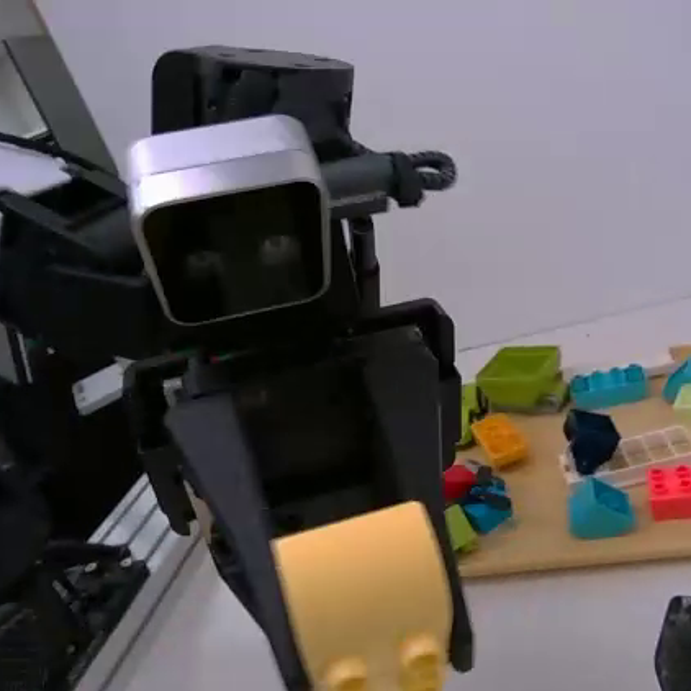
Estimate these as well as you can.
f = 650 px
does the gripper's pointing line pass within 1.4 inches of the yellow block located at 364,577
Yes
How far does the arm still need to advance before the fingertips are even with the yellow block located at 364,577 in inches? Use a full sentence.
Along the tool axis, the yellow block located at 364,577 sits beyond the tool tip by 1.2 inches.
